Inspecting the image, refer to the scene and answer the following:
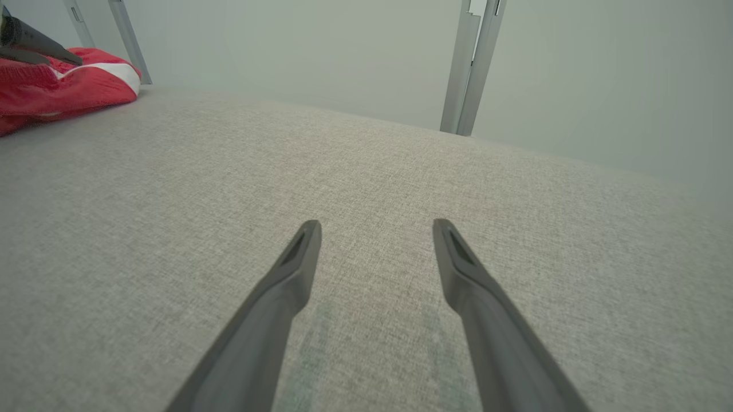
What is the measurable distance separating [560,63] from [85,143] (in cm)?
67.7

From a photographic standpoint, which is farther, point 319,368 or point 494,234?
point 494,234

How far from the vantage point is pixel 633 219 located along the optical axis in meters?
0.192

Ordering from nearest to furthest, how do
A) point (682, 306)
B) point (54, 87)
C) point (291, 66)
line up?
point (682, 306), point (54, 87), point (291, 66)

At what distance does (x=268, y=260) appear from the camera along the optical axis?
0.149 meters

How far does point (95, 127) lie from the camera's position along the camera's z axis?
288mm

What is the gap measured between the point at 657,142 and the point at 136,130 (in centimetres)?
77.9

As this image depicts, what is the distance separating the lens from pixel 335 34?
23.78 inches

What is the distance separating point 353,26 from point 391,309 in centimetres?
61.8

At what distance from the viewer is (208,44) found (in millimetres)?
752

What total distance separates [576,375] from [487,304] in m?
0.077

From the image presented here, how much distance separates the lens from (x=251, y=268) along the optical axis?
14.5 centimetres

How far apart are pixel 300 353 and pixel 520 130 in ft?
1.999

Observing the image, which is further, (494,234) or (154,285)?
(494,234)

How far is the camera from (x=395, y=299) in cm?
13.3

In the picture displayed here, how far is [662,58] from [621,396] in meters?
0.580

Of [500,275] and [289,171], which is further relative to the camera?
[289,171]

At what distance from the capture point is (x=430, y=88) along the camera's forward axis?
0.587 meters

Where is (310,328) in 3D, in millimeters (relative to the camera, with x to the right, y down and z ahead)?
(-24, 53, 121)

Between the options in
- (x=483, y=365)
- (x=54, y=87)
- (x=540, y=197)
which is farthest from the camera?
(x=54, y=87)

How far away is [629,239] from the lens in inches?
6.85

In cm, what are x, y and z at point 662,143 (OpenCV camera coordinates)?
(52.8, -11.1, 48.2)

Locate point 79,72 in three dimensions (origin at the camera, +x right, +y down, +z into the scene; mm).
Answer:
(-330, -154, 307)
